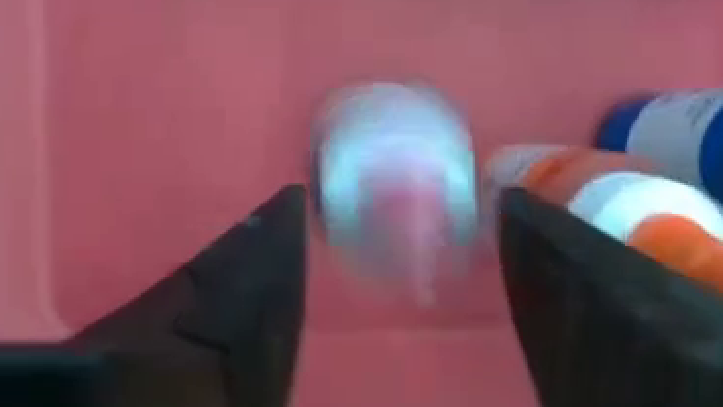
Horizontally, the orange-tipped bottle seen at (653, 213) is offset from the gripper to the right.
